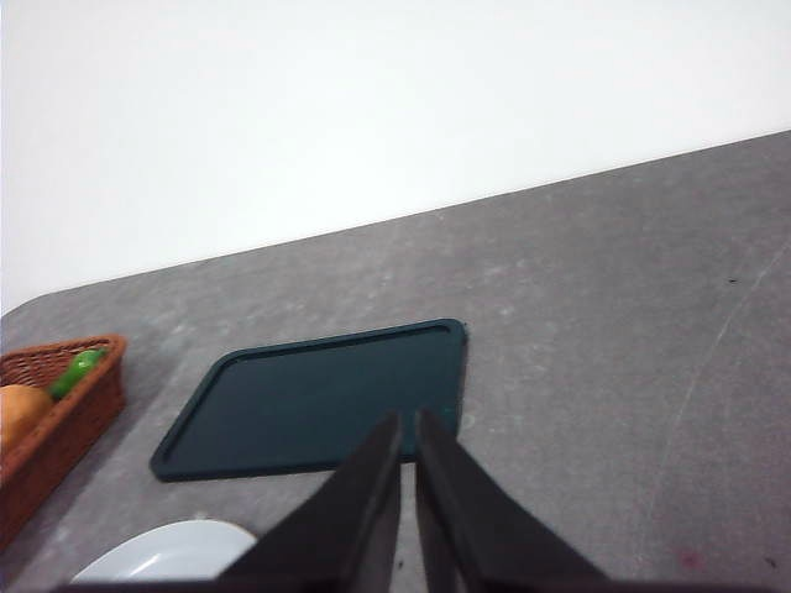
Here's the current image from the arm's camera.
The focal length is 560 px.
How far must the end effector travel sideways and vertically to aim directly at the plate at pixel (188, 550)? (Unit: cm) Leave out the unit. Positive means right and up.
-14.8, -22.9

Could you work out how far sideways the hand has to go to line up with the dark tray at pixel (287, 408)? (Unit: cm) Leave out the unit. Positive means right.
-10.4

Compute the distance along the gripper's forward axis from the finger tips to the plate at pixel (188, 550). (Unit: cm) Leave out the unit.
18.9

Question for the scene: gripper goes 41 cm ahead in its facing direction — is the dark tray at pixel (287, 408) still beyond it?
no

